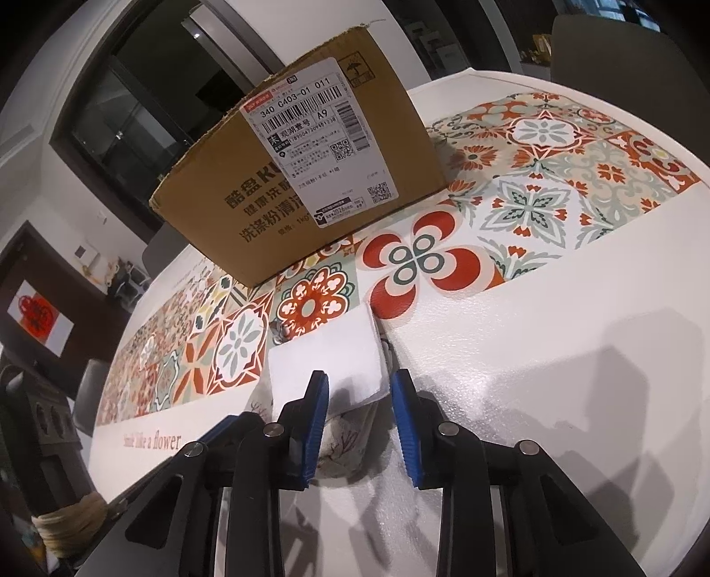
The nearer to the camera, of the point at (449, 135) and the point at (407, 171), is the point at (407, 171).
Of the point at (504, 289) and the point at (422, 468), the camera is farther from the point at (504, 289).
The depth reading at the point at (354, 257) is 22 centimetres.
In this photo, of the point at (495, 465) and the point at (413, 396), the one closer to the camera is the point at (495, 465).
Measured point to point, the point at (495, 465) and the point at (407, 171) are 20 centimetres apart.
